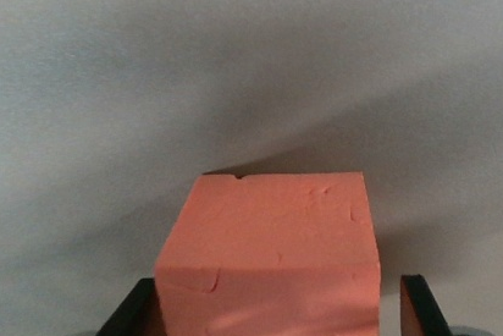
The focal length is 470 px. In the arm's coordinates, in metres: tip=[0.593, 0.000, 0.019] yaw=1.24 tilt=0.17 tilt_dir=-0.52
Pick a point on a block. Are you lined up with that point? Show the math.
Block: pixel (269, 288)
Spot straight below the gripper: (283, 291)
Error right in the image: about 0.001 m
Error up in the image: about 0.031 m
Image right, in the arm's axes = (cos(yaw), sin(yaw)) = (cos(1.24), sin(1.24)) = (0.325, 0.946)
Image up, in the arm's axes = (-sin(yaw), cos(yaw)) = (-0.946, 0.325)
Move = error right * image right + error up * image up = 0.001 * (0.325, 0.946) + 0.031 * (-0.946, 0.325) = (-0.029, 0.011) m
New position = tip + move = (0.593, 0.000) + (-0.029, 0.011) = (0.564, 0.011) m
Length of the move = sqrt((-0.029)^2 + 0.011^2) = 0.031 m
Lined up (within 0.02 m)? 0.031 >= 0.02, so no
